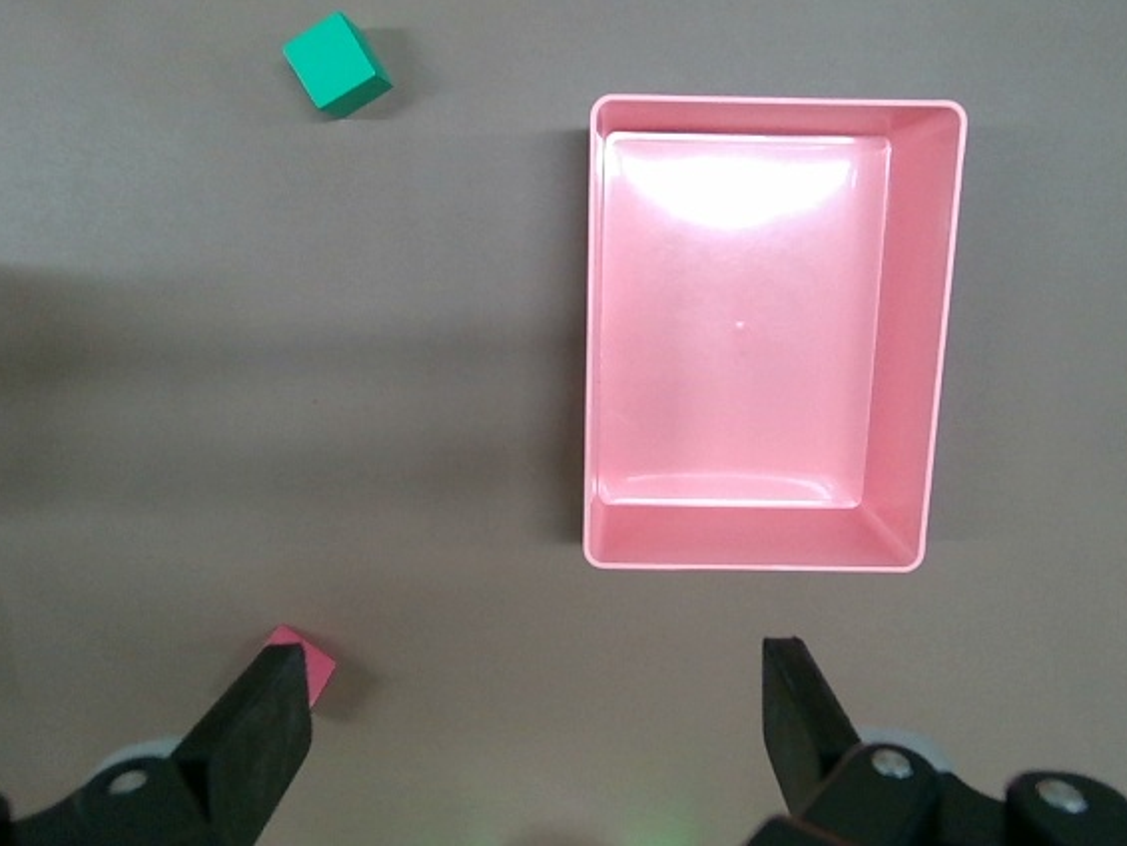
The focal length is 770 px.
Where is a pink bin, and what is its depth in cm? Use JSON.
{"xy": [774, 232], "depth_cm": 59.7}
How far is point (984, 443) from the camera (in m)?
0.627
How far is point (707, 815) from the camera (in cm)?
69.8
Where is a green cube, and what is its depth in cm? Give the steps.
Location: (336, 66)
Edges: (303, 87), (370, 46)
Span in pixels = √((370 − 303)² + (87 − 46)²) = 79 px
Physical span ≈ 5.5 cm
Depth = focal length × physical span ÷ span in pixels = 770 × 5.5 ÷ 79 = 53.6 cm
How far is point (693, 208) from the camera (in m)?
0.595
